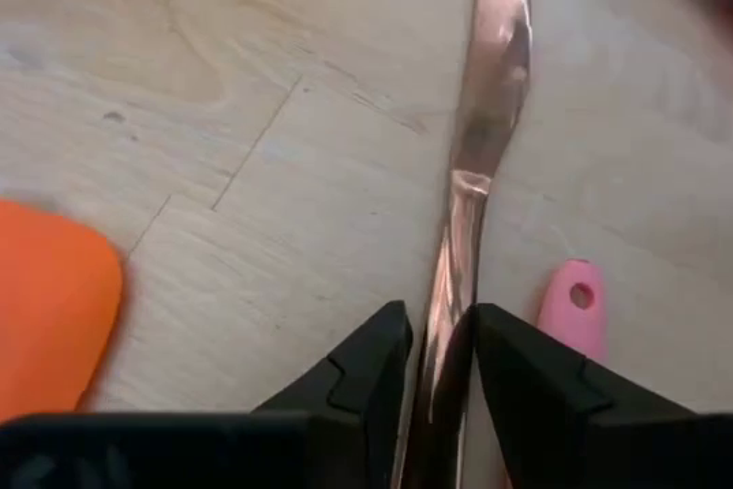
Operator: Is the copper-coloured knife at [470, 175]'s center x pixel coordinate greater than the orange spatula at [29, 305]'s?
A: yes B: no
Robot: A
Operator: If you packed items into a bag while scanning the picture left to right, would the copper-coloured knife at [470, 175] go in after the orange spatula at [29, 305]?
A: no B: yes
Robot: B
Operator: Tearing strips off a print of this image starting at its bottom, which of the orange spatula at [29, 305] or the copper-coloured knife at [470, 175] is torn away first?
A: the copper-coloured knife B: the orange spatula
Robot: B
